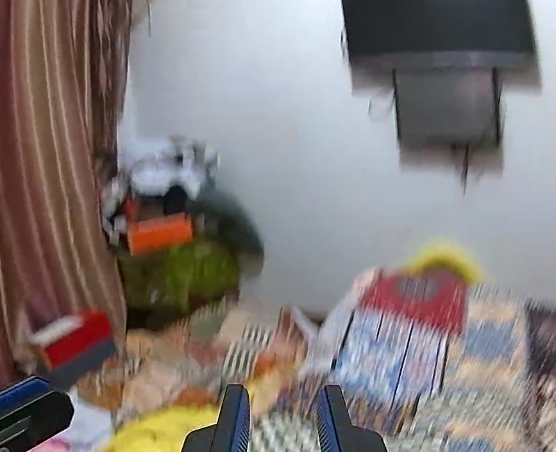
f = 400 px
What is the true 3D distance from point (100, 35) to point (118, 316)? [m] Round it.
The real-world distance between point (100, 35) and point (118, 316) is approximately 1.5 m.
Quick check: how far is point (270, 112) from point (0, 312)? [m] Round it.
Going straight from point (270, 112) to point (0, 312) covers 1.5 m.
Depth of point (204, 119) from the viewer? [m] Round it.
The depth of point (204, 119) is 2.0 m.
